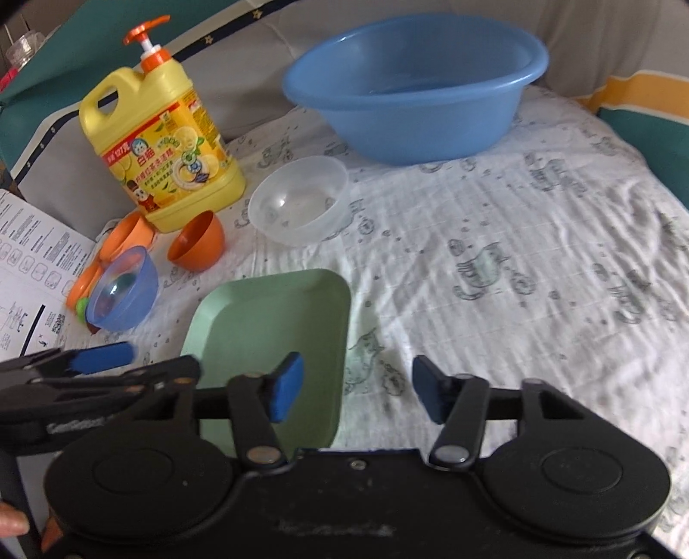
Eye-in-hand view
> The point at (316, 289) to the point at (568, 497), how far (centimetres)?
20.9 cm
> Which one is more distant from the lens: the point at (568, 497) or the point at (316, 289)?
the point at (316, 289)
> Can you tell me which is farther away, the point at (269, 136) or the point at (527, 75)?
the point at (269, 136)
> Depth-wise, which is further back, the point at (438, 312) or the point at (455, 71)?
the point at (455, 71)
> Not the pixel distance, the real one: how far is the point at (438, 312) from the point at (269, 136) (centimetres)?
33.8 cm
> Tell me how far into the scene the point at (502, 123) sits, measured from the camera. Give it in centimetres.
24.7 cm
